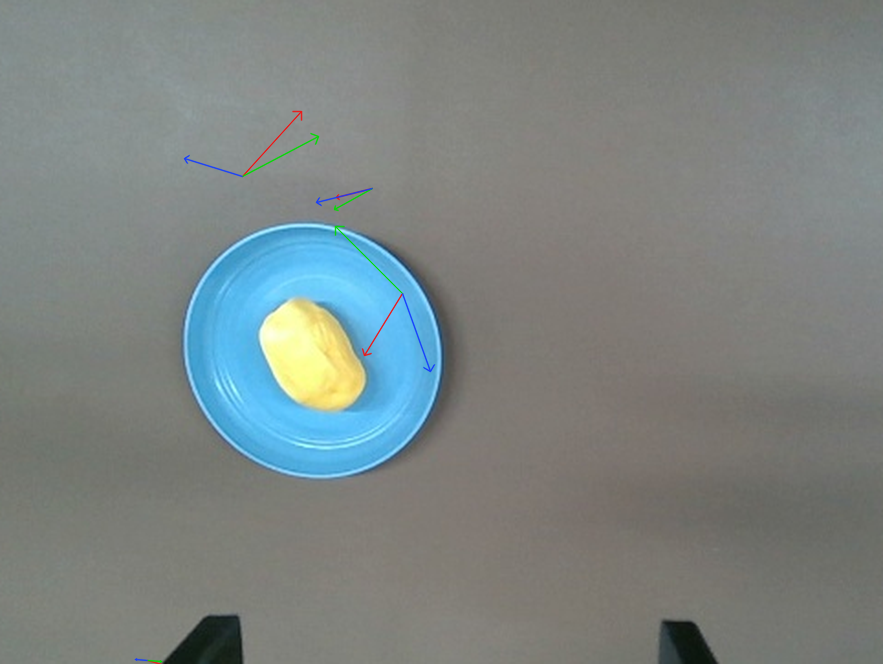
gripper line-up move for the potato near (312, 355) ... 12.5 centimeters left, 3.5 centimeters up
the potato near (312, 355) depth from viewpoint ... 51.5 centimeters
